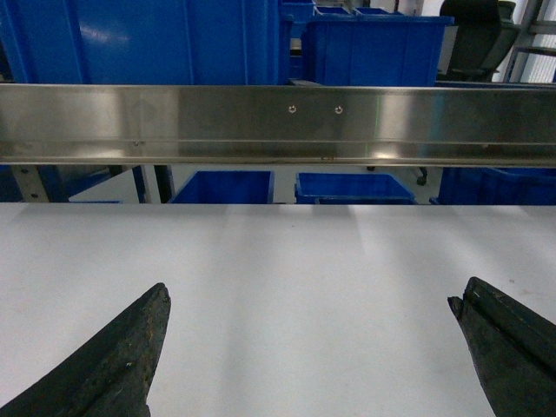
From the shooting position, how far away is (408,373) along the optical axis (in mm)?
299

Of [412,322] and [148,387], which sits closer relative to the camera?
[148,387]

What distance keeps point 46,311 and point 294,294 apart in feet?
0.832

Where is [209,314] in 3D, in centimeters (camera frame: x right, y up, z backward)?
(-7.8, -9.7, -35.2)

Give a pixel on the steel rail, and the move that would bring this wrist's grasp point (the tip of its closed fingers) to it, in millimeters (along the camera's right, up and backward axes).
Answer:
(278, 121), offset (-20, 141, -328)

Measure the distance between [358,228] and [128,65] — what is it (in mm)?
356

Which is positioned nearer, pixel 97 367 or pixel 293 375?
pixel 97 367

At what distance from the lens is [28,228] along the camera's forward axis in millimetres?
477

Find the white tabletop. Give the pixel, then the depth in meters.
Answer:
(287, 261), 0.426 meters

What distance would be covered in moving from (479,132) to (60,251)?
1.817ft

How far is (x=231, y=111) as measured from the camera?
1.379 feet

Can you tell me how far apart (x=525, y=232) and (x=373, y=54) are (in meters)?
0.580

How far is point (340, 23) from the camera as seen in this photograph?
83.0 cm

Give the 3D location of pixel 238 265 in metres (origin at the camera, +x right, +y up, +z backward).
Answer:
(-0.059, -0.057, -0.418)

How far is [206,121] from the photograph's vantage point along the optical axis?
1.397 ft

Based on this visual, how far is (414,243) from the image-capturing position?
0.464 m

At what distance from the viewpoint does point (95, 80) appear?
42.1 cm

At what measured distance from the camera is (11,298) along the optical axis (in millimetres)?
368

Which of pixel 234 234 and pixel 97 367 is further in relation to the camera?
pixel 234 234
